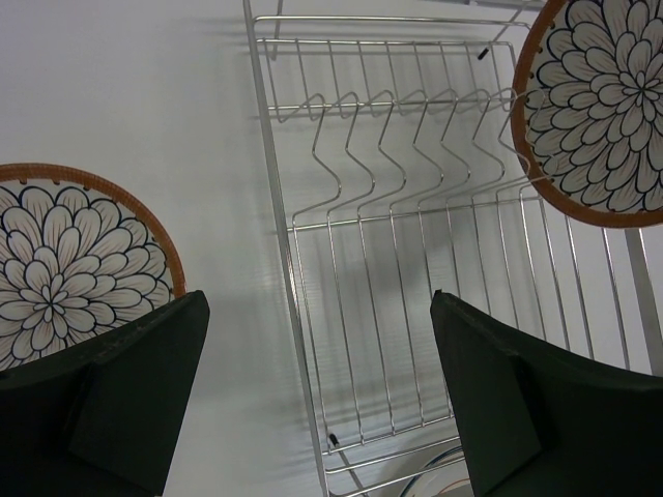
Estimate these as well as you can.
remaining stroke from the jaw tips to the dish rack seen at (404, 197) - 22 centimetres.
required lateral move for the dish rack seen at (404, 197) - Right.
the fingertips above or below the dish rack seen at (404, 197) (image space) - Below.
